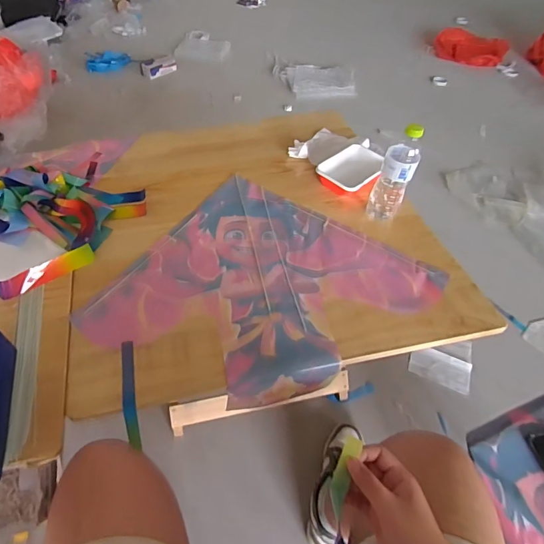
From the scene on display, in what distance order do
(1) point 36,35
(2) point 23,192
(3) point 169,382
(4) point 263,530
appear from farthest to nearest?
(1) point 36,35
(4) point 263,530
(2) point 23,192
(3) point 169,382

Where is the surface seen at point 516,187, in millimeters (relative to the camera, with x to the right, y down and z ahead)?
(945, -349, 1694)

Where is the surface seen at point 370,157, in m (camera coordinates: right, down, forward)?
(0.243, -0.293, 1.022)

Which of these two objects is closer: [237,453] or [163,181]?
[163,181]

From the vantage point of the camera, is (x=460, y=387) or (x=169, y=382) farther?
(x=460, y=387)

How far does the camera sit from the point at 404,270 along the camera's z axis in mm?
851

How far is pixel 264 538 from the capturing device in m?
0.98

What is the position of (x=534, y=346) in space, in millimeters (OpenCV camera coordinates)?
(775, 209, 1373)

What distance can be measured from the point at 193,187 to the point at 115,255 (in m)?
0.26

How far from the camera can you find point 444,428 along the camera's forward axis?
121.6 centimetres

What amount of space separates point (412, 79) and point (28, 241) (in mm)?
2224

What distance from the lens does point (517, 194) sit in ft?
5.48

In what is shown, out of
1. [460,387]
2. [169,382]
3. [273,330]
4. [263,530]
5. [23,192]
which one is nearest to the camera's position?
[169,382]

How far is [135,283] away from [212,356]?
0.22 metres

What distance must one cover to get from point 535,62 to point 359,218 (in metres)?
1.97

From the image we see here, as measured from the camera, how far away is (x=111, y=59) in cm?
220.0

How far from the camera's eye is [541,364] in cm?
136.5

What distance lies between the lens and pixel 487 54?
224.8cm

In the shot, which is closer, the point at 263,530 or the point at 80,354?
the point at 80,354

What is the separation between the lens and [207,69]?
2242 mm

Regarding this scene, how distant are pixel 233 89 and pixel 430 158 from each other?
1098 mm

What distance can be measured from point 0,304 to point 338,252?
67.8cm

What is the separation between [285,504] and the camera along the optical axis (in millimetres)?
1028
